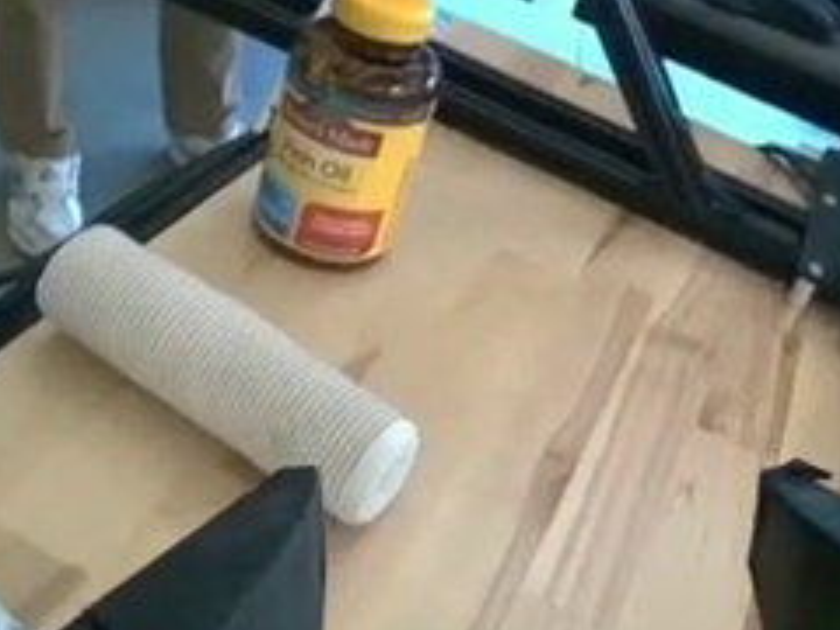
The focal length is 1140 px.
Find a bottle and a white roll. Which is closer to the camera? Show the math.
Bottle: pixel (362, 92), depth ≈ 51.6 cm
White roll: pixel (173, 334), depth ≈ 43.7 cm
Comparison: 43.7 < 51.6
Closer: white roll
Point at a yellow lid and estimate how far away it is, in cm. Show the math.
Position in the image: (383, 5)
Opposite edges: (334, 8), (432, 8)
Size in pixels = 432 − 334 = 98 px
Actual size ≈ 4.5 cm
Depth = focal length × actual size / size in pixels = 1140 × 4.5 / 98 = 52.3 cm
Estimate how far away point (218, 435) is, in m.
0.437
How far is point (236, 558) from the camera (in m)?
0.084
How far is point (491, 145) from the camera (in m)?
0.726
